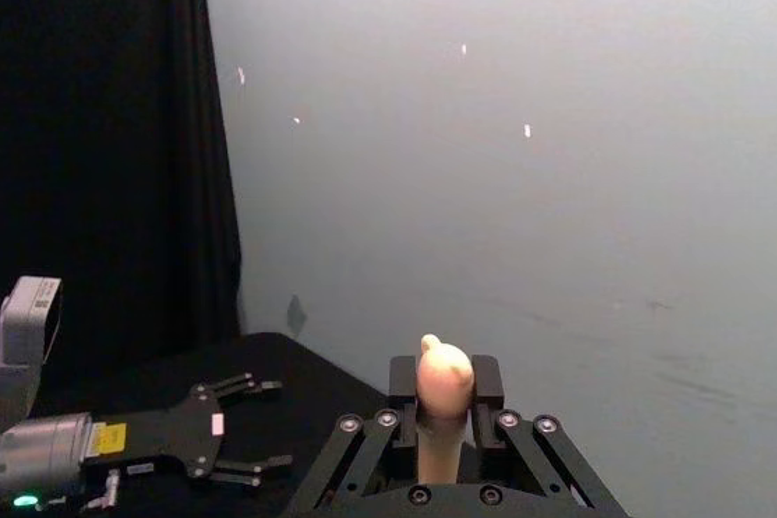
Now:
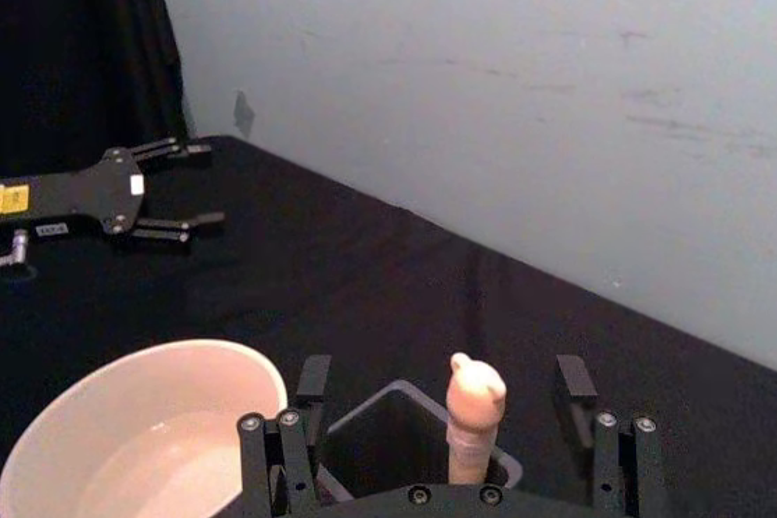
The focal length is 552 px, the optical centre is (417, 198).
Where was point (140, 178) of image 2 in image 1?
[220, 417]
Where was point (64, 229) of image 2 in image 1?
[151, 468]
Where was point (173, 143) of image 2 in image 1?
[249, 378]
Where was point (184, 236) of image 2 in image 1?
[256, 481]
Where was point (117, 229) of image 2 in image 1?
[198, 473]
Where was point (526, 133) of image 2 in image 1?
[567, 376]
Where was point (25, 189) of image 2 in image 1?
[123, 427]
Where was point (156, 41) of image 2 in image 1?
[223, 243]
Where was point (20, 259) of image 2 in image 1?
[112, 501]
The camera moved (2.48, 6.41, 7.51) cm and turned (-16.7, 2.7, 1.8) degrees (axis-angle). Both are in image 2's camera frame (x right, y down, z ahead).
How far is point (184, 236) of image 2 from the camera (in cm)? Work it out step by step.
Match in image 1: (256, 481)
Lens distortion: small
Corrected for the turn = (256, 481) rotated by (16.7, -2.7, -1.8) degrees = (250, 307)
Disparity in y = 307 − 236 = 71 px
Pixels from centre = 307 − 198 = 109 px
Depth = (focal length × move down − pixels from centre × move ahead) ÷ disparity = (552 × 6.41 − 109 × 7.51) ÷ 71 = (3538.32 − 818.59) ÷ 71 = 2719.73 ÷ 71 = 38.3 cm
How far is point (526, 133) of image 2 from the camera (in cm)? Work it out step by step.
Match in image 1: (567, 376)
Lens distortion: small
Corrected for the turn = (567, 376) rotated by (16.7, -2.7, -1.8) degrees = (536, 204)
Disparity in y = 204 − 133 = 71 px
Pixels from centre = 204 − 198 = 6 px
Depth = (focal length × move down − pixels from centre × move ahead) ÷ disparity = (552 × 6.41 − 6 × 7.51) ÷ 71 = (3538.32 − 45.06) ÷ 71 = 3493.26 ÷ 71 = 49.2 cm
